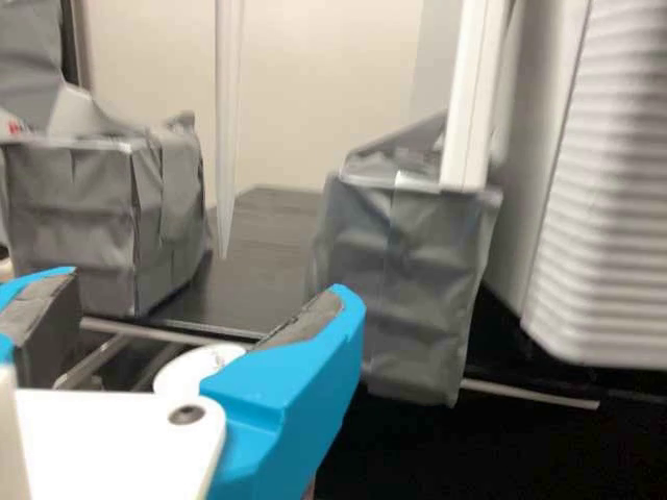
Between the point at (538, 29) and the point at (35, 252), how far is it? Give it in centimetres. 33.0 centimetres
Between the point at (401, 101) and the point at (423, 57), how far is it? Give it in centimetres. 43.5 centimetres
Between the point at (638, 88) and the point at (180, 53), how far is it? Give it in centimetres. 99.0 centimetres
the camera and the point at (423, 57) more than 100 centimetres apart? nope
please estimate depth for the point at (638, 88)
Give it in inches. 7.0 inches
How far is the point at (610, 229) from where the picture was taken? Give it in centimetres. 19.3 centimetres
